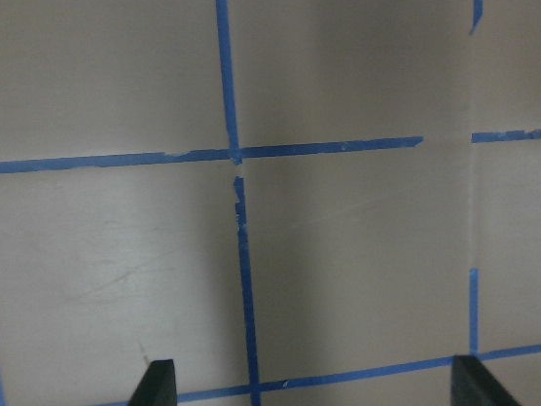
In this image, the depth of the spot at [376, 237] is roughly 45.5 centimeters.
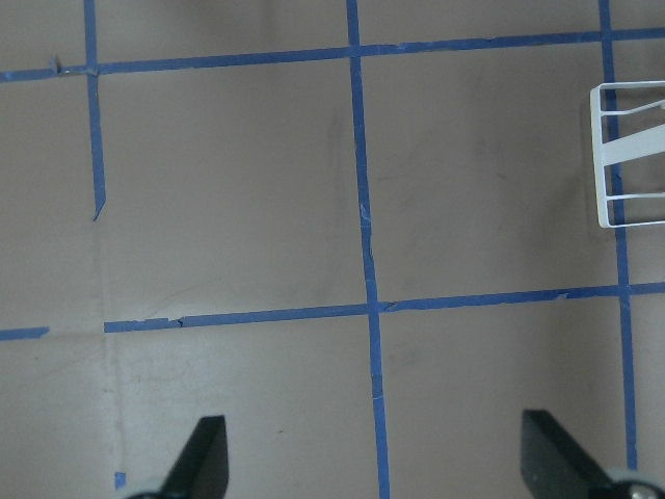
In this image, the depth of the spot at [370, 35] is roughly 44.8 centimeters.
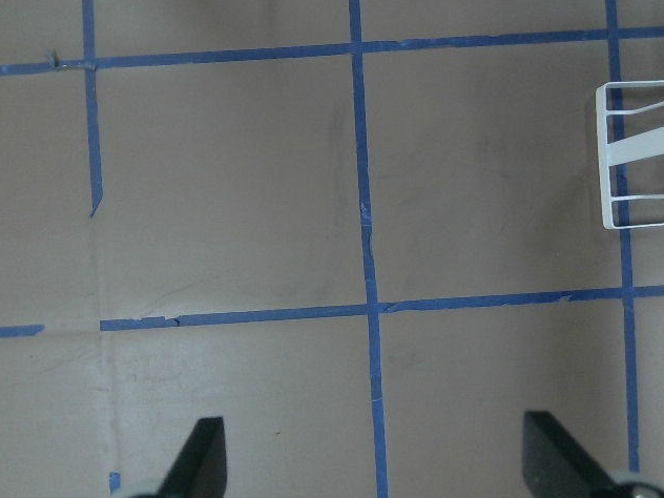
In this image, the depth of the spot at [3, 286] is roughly 44.9 centimeters.
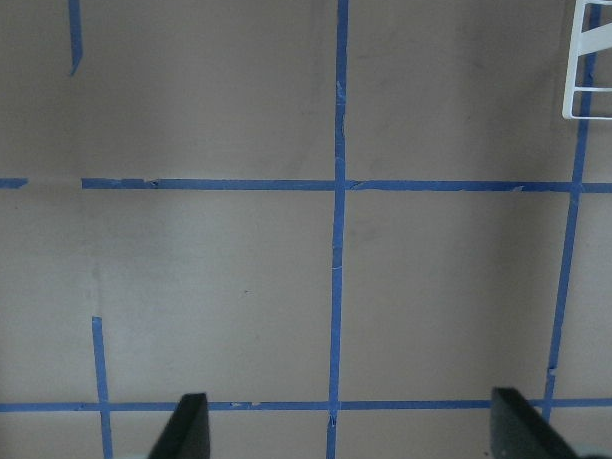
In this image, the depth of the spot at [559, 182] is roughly 46.2 centimeters.
